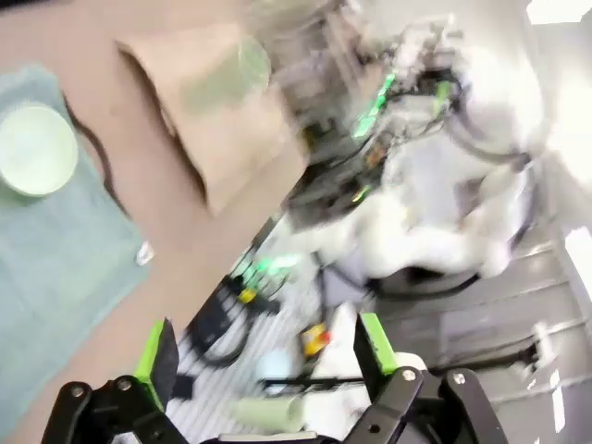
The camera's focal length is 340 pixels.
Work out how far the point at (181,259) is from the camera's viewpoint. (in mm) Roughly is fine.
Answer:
546
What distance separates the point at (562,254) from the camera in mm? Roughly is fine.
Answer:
2979
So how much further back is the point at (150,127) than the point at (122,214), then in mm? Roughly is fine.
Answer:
100
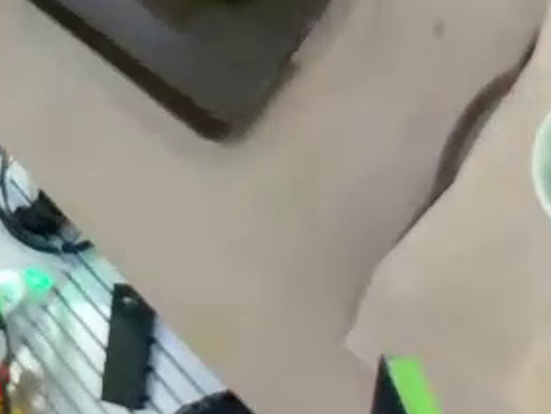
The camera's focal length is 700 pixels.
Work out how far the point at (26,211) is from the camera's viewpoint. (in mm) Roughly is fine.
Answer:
892
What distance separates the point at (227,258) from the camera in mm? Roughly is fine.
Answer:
629
